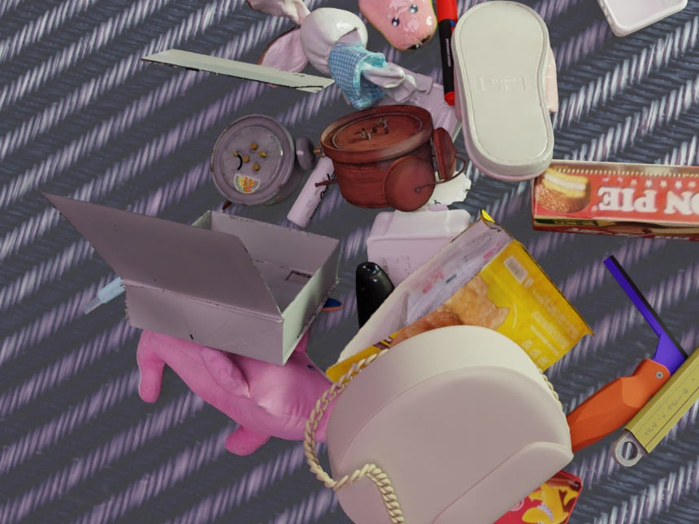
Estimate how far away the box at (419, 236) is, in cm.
80.7
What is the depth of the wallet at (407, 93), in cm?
84.1
